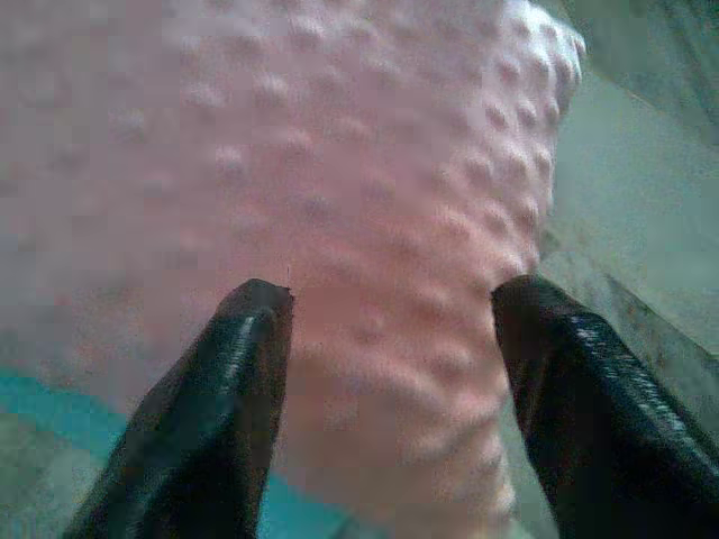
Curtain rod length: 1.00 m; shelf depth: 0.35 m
**is the spot at pixel [585, 374] behind the spot at pixel [515, 133] depth-wise
(Y/N)**
N

**Say the depth of the spot at pixel [394, 220].**
5.5 in

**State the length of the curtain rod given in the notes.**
1.00 m

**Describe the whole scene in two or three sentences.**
A pink item with a raised dotted texture, probably a pillow or cushion, fills much of the view, with two black gripper fingers reaching in from the bottom. A teal strip shows at the lower left, and there are dull grey-green surfaces around it. The image is somewhat blurry.

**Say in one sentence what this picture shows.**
A soft, pink, bumpy item that looks like a pillow or cushion sits between two dark gripper fingers.

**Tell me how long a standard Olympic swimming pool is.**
A standard Olympic swimming pool is 50 metres long.

**Find the distance between the pillow at [337, 146] and the camera.**
5.6 in

